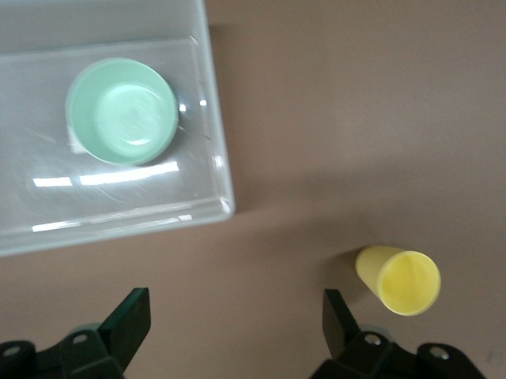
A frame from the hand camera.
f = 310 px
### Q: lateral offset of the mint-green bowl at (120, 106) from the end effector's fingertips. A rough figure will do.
left: 16 cm

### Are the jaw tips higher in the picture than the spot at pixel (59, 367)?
yes

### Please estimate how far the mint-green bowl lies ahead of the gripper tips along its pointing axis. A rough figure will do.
24 cm

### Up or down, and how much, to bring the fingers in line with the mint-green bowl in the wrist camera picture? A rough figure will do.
up: 15 cm

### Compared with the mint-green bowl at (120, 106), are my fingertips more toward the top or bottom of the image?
bottom

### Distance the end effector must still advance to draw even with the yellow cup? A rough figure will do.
24 cm

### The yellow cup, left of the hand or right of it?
right

